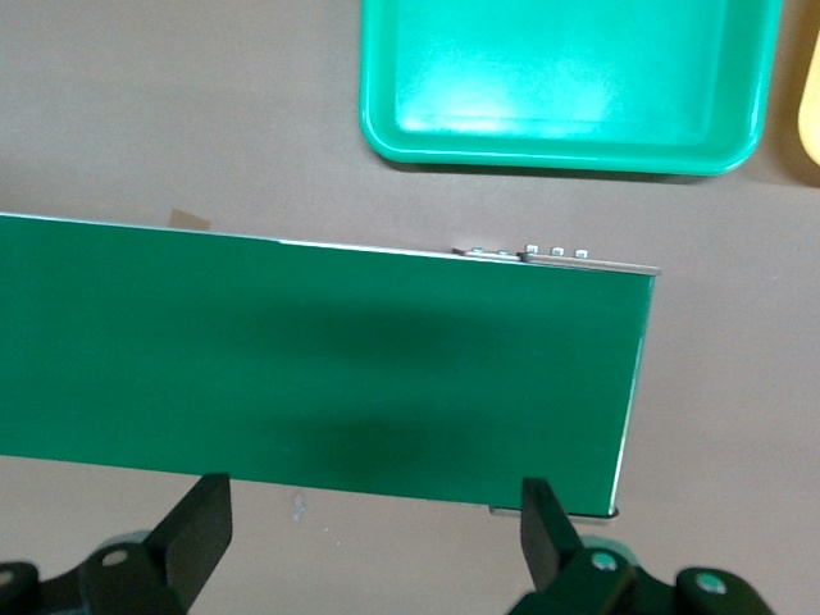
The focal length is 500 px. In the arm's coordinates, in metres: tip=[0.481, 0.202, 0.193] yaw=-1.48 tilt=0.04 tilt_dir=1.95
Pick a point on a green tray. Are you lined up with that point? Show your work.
Green tray: pixel (650, 86)
Spot straight below the gripper: (401, 383)
Gap right in the image ≈ 0.164 m
Gap up in the image ≈ 0.184 m
Image right, in the arm's axes = (cos(yaw), sin(yaw)) = (cos(-1.48), sin(-1.48)) = (0.091, -0.996)
Image up, in the arm's axes = (-sin(yaw), cos(yaw)) = (0.996, 0.091)
Move = gap right × image right + gap up × image up = 0.164 × (0.091, -0.996) + 0.184 × (0.996, 0.091) = (0.198, -0.147) m
Target = tip + move = (0.481, 0.202) + (0.198, -0.147) = (0.679, 0.055) m
Length of the move = √(0.198² + (-0.147)²) = 0.247 m
Lined up (within 0.02 m)? 0.247 ≥ 0.02, so no
